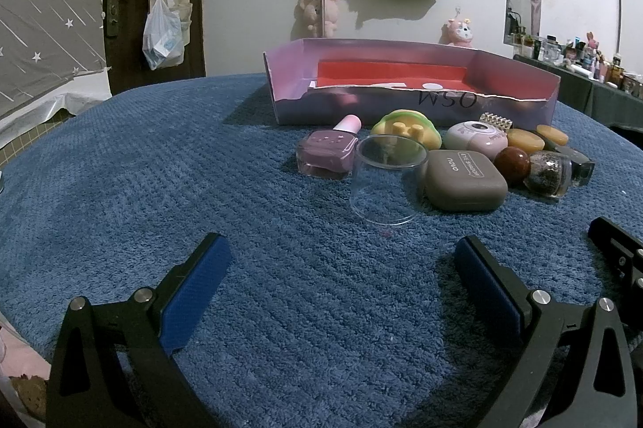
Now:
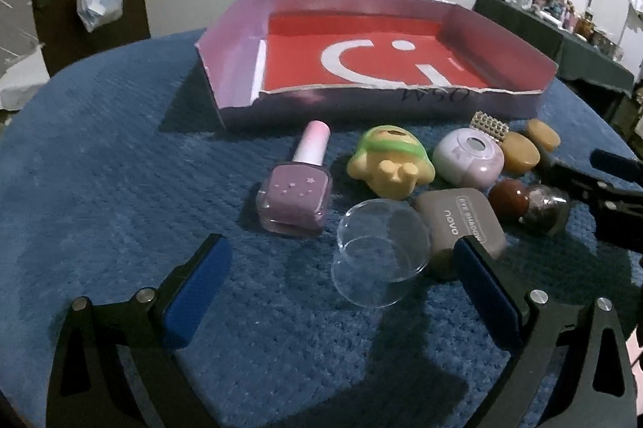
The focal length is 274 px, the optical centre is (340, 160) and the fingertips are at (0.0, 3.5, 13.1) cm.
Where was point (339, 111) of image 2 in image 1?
[370, 114]
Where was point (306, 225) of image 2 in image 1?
[334, 168]
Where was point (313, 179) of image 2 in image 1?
[343, 136]
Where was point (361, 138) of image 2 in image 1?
[383, 117]
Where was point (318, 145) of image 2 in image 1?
[350, 125]
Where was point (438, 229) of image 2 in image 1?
[440, 167]
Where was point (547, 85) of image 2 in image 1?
[552, 95]
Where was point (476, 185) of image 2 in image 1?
[478, 151]
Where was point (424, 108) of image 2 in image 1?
[441, 116]
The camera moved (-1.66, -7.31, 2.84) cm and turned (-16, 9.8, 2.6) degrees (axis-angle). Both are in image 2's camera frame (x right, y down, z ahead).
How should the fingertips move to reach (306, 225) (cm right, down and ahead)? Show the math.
In image 1: (334, 168)
Lens distortion: small
With the camera's turn undone = (334, 168) rotated by (16, -9.8, -2.6) degrees = (284, 91)
Parallax in y = 91 - 225 = -134 px
Pixels from centre = 91 - 160 = -69 px
Depth = (focal length · move down - pixels from centre · move ahead) / parallax = (274 · (-7.31) - (-69) · 2.84) / (-134) = (-2002.94 - (-195.96)) / (-134) = -1806.98 / (-134) = 13.5 cm
Right of the camera = (x - centre x) · depth / focal length = (306 - 340) · 13.5 / 274 = -1.7 cm
Down from the camera = (y - centre y) · depth / focal length = (225 - 160) · 13.5 / 274 = 3.2 cm
From the fingertips = (right, down, depth) - fingertips = (-1.7, 3.2, 13.5) - (0.0, 3.5, 13.1) = (-1.7, -0.3, 0.4) cm
Between the fingers? yes
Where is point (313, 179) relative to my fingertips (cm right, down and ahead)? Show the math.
In image 1: (343, 136)
Lens distortion: small
With the camera's turn undone = (343, 136) rotated by (16, -9.8, -2.6) degrees = (291, 55)
Parallax in y = 55 - 179 = -124 px
Pixels from centre = 55 - 160 = -105 px
Depth = (focal length · move down - pixels from centre · move ahead) / parallax = (274 · (-7.31) - (-105) · 2.84) / (-124) = (-2002.94 - (-298.2)) / (-124) = -1704.74 / (-124) = 13.7 cm
Right of the camera = (x - centre x) · depth / focal length = (313 - 340) · 13.7 / 274 = -1.3 cm
Down from the camera = (y - centre y) · depth / focal length = (179 - 160) · 13.7 / 274 = 1.0 cm
From the fingertips = (right, down, depth) - fingertips = (-1.3, 1.0, 13.7) - (0.0, 3.5, 13.1) = (-1.3, -2.5, 0.6) cm
Between the fingers? no
